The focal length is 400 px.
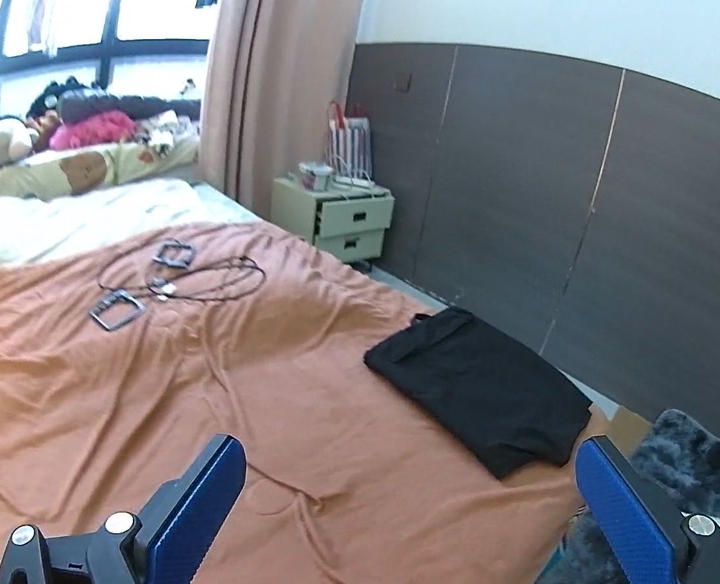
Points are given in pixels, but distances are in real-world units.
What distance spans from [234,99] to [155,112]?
0.419 metres

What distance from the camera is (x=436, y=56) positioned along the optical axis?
4.829 feet

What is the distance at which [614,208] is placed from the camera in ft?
3.612

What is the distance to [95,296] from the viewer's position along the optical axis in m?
0.668

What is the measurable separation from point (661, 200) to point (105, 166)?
2.001 metres

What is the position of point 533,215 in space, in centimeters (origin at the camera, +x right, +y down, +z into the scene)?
(61.8, -28.3, 133.6)

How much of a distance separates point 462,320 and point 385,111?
4.562 feet

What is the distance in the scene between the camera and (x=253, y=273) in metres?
0.771

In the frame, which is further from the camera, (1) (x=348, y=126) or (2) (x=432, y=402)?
(1) (x=348, y=126)

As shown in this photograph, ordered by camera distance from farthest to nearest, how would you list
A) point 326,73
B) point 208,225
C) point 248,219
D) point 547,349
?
point 326,73 > point 547,349 > point 248,219 > point 208,225

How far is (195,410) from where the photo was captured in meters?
0.478

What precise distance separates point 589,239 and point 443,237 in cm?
62.9

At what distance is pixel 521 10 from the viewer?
3.807 feet

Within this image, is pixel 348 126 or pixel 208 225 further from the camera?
pixel 348 126

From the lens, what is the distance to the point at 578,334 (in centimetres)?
128.6

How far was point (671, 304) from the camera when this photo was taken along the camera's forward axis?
100.6 cm

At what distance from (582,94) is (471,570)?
4.522 feet

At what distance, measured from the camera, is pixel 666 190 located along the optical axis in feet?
3.124

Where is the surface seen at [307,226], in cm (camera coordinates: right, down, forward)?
(-21.1, -26.1, 159.6)

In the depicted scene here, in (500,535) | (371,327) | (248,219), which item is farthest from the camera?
(248,219)

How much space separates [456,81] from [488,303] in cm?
92.1

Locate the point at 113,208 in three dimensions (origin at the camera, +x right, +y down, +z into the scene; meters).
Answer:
(-0.798, -0.277, 1.102)

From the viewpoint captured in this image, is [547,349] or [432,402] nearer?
[432,402]
